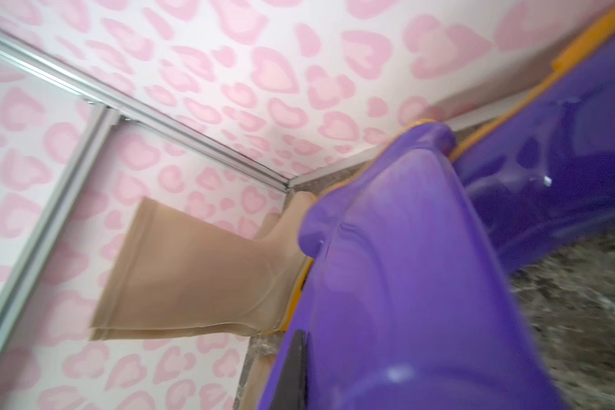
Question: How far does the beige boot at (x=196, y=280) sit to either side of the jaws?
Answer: Left by 146 mm.

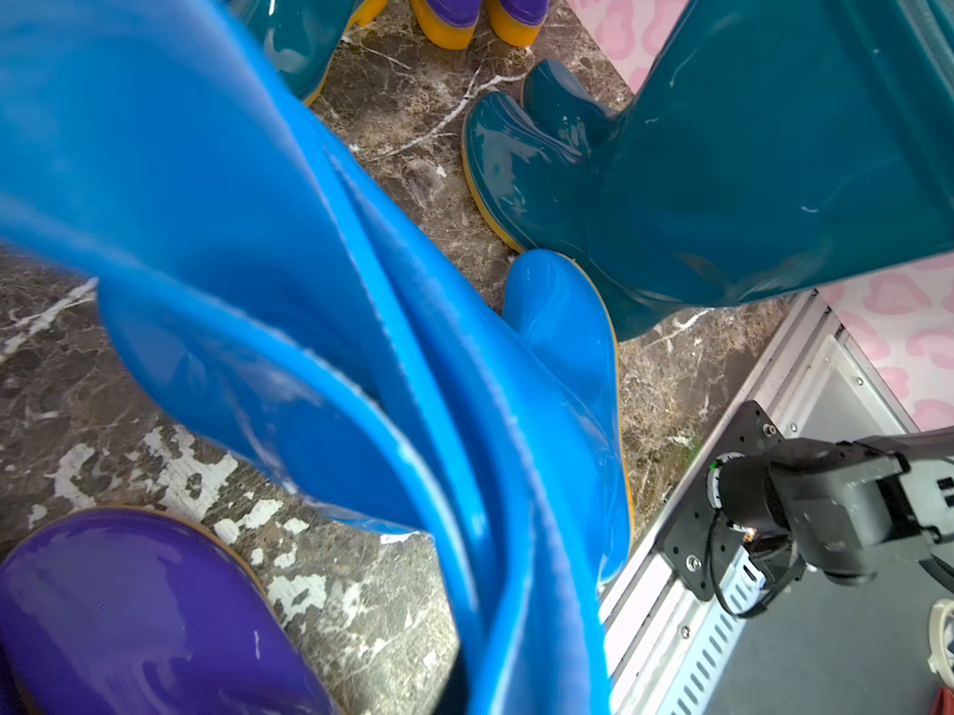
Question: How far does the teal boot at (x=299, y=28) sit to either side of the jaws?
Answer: Left by 166 mm.

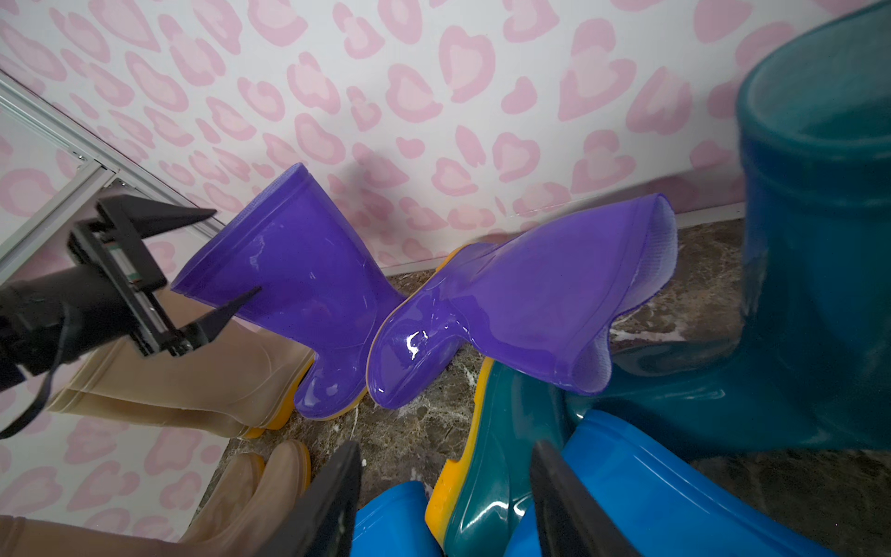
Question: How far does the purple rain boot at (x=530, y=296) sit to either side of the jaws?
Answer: Right by 72 mm.

